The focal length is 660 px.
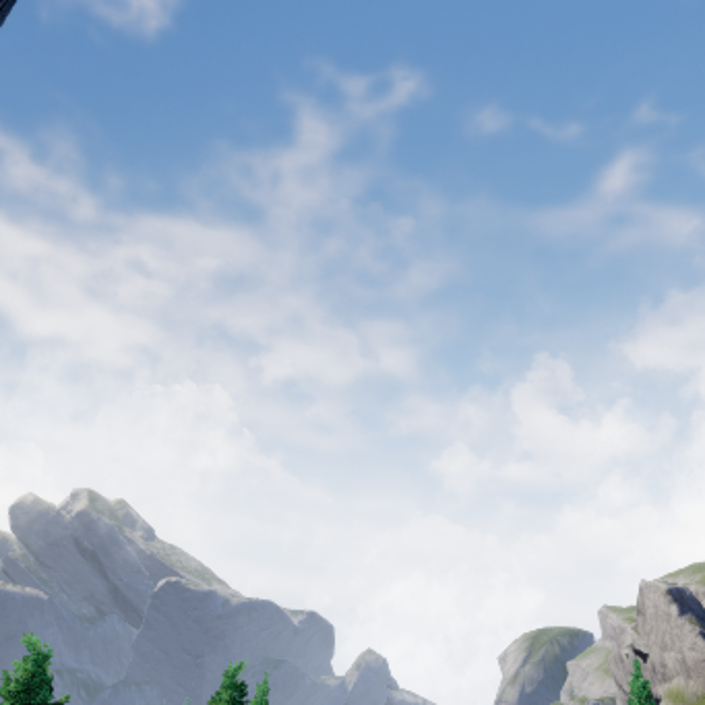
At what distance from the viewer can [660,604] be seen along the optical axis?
248 feet

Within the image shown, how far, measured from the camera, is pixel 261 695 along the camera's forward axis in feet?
106

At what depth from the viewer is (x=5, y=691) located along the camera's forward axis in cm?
2812

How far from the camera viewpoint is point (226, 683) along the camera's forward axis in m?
35.8
